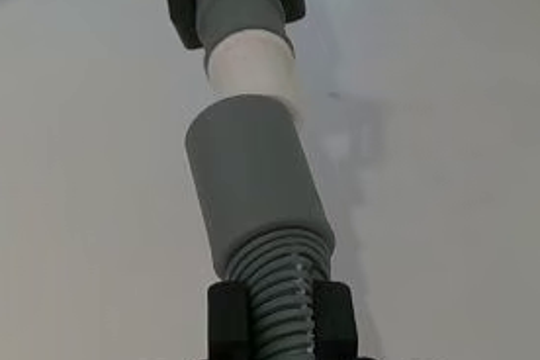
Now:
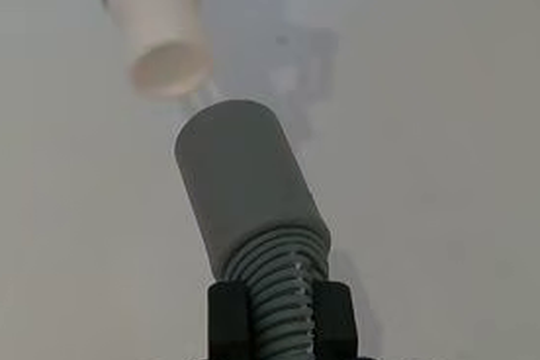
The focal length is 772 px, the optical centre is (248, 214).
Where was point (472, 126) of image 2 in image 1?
[513, 182]
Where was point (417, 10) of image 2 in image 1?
[460, 74]
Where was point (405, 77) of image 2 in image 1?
[450, 135]
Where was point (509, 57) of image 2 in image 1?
out of view
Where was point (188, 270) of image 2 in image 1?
hidden
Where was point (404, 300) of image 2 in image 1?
[453, 339]
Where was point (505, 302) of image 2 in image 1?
out of view
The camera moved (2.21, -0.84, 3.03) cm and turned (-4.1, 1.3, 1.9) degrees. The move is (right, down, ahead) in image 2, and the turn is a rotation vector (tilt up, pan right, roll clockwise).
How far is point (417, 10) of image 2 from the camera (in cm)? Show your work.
In image 1: (460, 74)
Lens distortion: small
Corrected for the turn = (460, 74) rotated by (4.1, -1.3, -1.9) degrees = (439, 10)
Parallax in x = 439 - 417 = 22 px
Pixels from centre = 439 - 248 = 191 px
Depth = (focal length × move right - pixels from centre × move ahead) / parallax = (772 × 2.21 - 191 × 3.03) / 22 = (1706.12 - 578.73) / 22 = 1127.39 / 22 = 51.2 cm
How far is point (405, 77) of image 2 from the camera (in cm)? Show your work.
In image 1: (450, 135)
Lens distortion: small
Corrected for the turn = (450, 135) rotated by (4.1, -1.3, -1.9) degrees = (430, 73)
Parallax in x = 430 - 405 = 25 px
Pixels from centre = 430 - 248 = 182 px
Depth = (focal length × move right - pixels from centre × move ahead) / parallax = (772 × 2.21 - 182 × 3.03) / 25 = (1706.12 - 551.46) / 25 = 1154.66 / 25 = 46.2 cm
